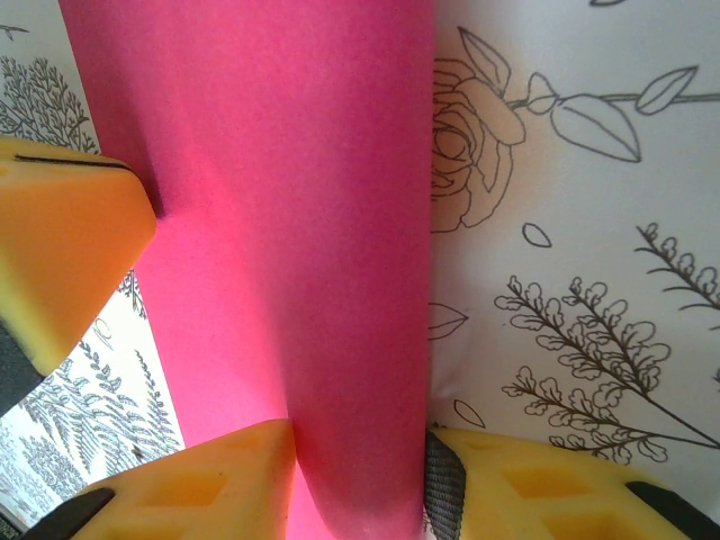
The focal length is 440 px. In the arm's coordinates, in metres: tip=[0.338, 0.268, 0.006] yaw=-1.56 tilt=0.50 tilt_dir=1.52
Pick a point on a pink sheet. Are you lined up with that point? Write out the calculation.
Pink sheet: pixel (271, 120)
Where the gripper would land: (368, 437)
Gap right in the picture ≈ -0.012 m
Gap up in the picture ≈ 0.064 m
Picture right, in the arm's axes = (cos(yaw), sin(yaw)) = (cos(-1.56), sin(-1.56)) = (0.011, -1.000)
Picture up, in the arm's axes = (-sin(yaw), cos(yaw)) = (1.000, 0.011)
Move = gap right × picture right + gap up × picture up = -0.012 × (0.011, -1.000) + 0.064 × (1.000, 0.011) = (0.064, 0.013) m
New position = tip + move = (0.338, 0.268) + (0.064, 0.013) = (0.402, 0.281) m
Distance to move = √(0.064² + 0.013²) = 0.065 m
Lined up (within 0.02 m)? 0.065 ≥ 0.02, so no
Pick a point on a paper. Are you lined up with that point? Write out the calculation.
Paper: pixel (576, 306)
Where the gripper would land: (368, 437)
Gap right in the picture ≈ 0.034 m
Gap up in the picture ≈ 0.039 m
Picture right, in the arm's axes = (cos(yaw), sin(yaw)) = (cos(-1.56), sin(-1.56)) = (0.011, -1.000)
Picture up, in the arm's axes = (-sin(yaw), cos(yaw)) = (1.000, 0.011)
Move = gap right × picture right + gap up × picture up = 0.034 × (0.011, -1.000) + 0.039 × (1.000, 0.011) = (0.039, -0.034) m
New position = tip + move = (0.338, 0.268) + (0.039, -0.034) = (0.377, 0.234) m
Distance to move = √(0.039² + (-0.034)²) = 0.052 m
Lined up (within 0.02 m)? 0.052 ≥ 0.02, so no
